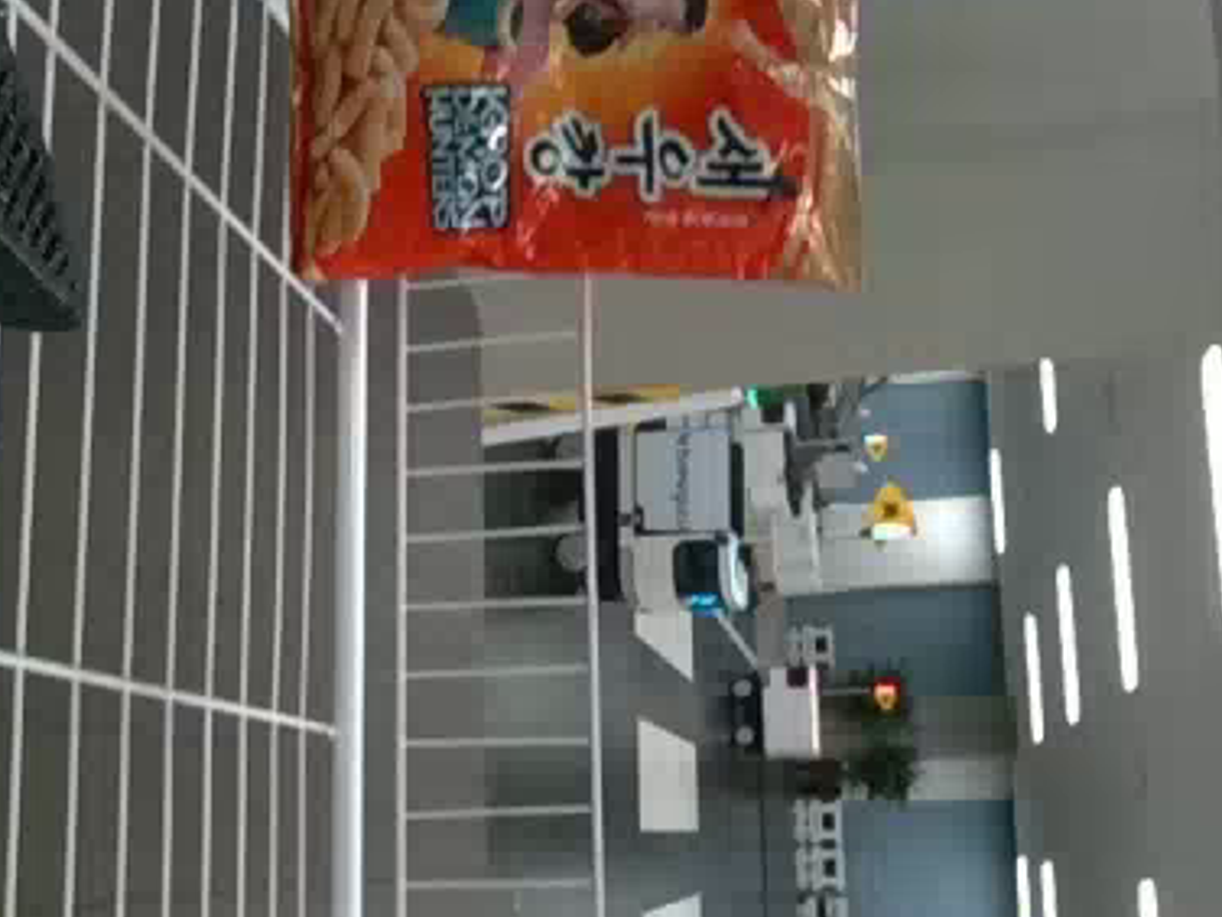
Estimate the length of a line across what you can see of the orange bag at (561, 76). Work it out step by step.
Real size ≈ 20.5 cm
Edge pixels: (294, 76), (853, 76)
Size in the image = 853 - 294 = 559 px
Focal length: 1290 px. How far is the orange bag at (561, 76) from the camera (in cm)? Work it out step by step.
Distance = focal length * real size / size in the image = 1290 * 20.5 / 559 = 47.3 cm
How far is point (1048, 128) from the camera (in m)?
1.50
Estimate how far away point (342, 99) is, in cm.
46.2
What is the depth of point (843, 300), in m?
1.93
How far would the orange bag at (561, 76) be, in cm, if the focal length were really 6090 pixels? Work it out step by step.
Distance = focal length * real size / size in the image = 6090 * 20.5 / 559 = 223.3 cm
